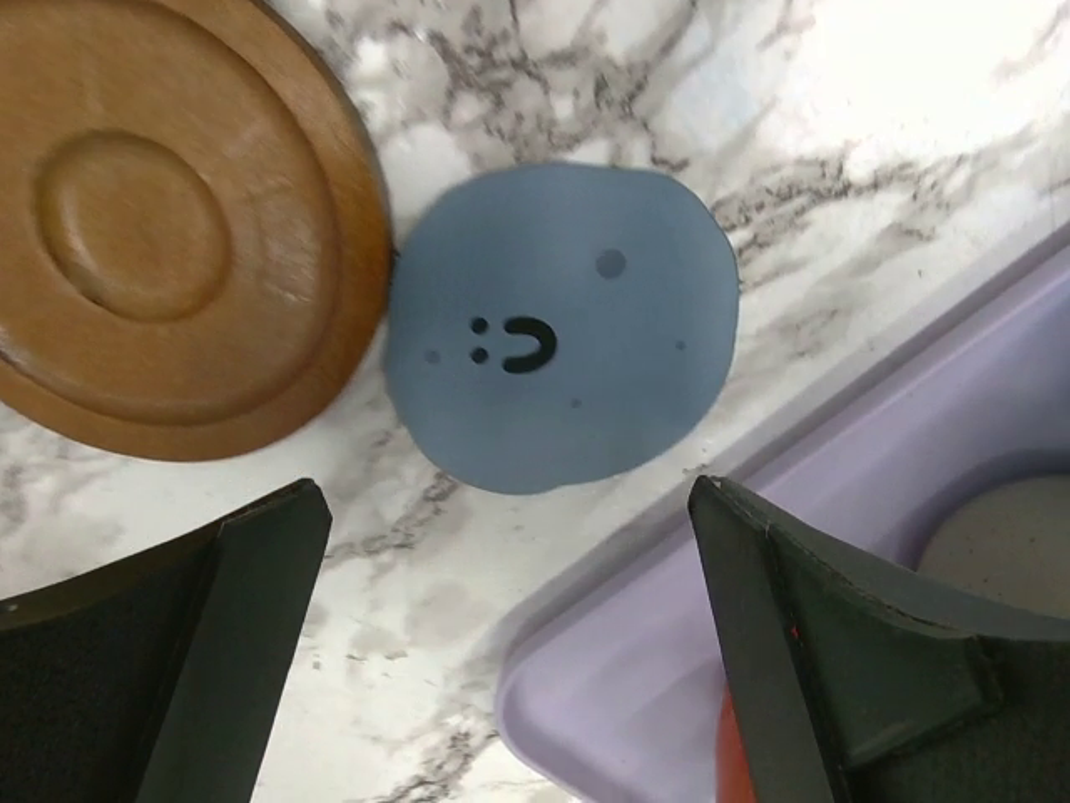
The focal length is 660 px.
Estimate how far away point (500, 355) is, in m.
0.160
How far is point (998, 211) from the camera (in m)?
0.148
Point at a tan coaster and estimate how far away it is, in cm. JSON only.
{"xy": [194, 230], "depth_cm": 14.1}
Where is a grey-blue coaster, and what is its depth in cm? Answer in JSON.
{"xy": [565, 293], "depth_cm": 15.4}
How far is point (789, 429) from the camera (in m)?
0.172
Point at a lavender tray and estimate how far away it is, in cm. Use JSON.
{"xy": [611, 693], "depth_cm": 21.1}
